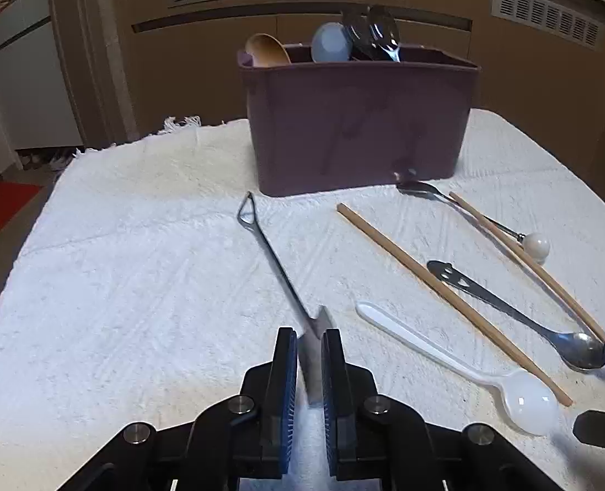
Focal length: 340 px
Give the depth of the spot at (381, 446) relative to the camera. Roughly is fine.
=> 0.07 m
Tell which is farther away: the spot at (94, 138) or the spot at (268, 221).
=> the spot at (94, 138)
Please tell me the depth of the spot at (180, 259) as seen from the camera. Roughly is fine.
=> 0.22 m
The spot at (260, 347) — depth? Roughly is fine.
=> 0.17 m
